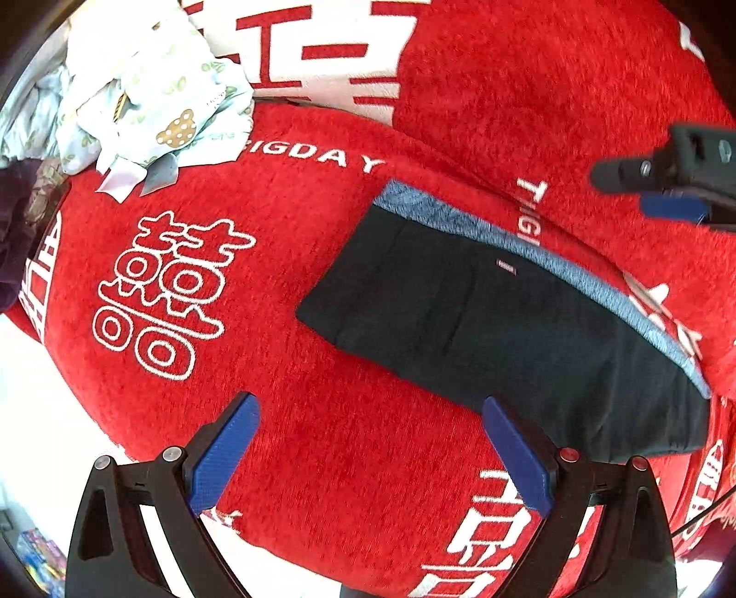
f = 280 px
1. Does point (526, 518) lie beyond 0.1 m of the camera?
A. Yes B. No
A.
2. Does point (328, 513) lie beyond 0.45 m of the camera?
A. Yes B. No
B.
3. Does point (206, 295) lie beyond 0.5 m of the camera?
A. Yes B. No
B.
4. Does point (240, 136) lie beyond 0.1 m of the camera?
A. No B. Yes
B.
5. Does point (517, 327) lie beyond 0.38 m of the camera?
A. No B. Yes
A.
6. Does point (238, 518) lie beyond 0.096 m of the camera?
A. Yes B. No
A.
